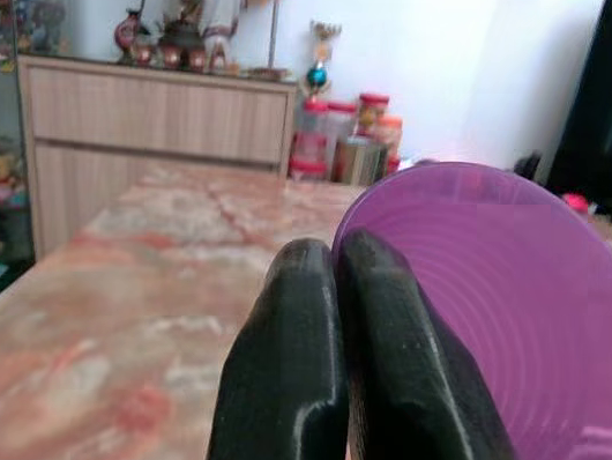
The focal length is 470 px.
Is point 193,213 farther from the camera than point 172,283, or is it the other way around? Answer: Point 193,213.
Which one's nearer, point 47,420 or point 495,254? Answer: Point 495,254.
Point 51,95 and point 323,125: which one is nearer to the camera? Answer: Point 51,95.
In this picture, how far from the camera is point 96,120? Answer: 39.4 in.
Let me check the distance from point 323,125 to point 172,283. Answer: 34.1 in.
